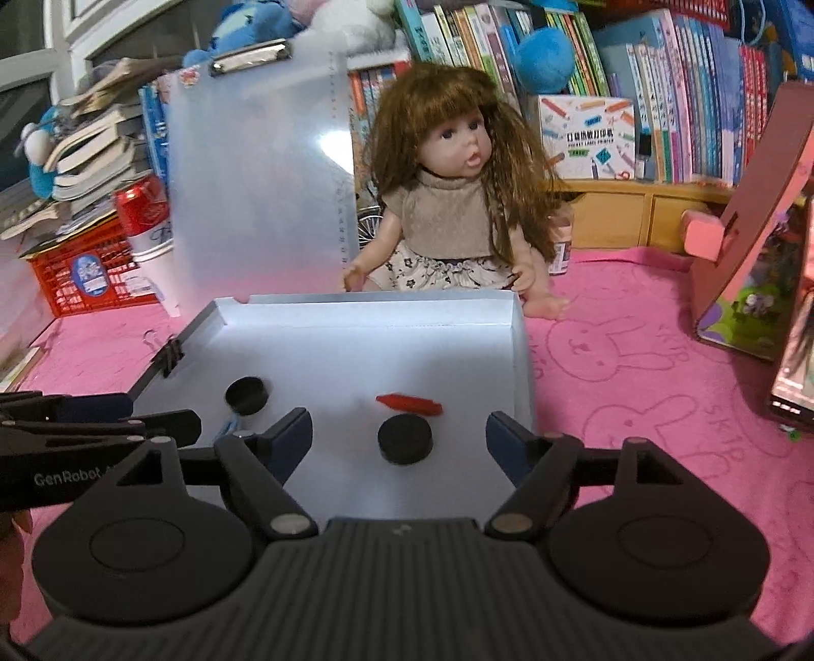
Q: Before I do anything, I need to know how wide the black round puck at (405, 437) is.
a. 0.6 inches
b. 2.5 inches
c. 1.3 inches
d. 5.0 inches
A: c.
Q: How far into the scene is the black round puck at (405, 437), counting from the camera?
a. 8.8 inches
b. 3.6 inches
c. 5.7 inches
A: a.
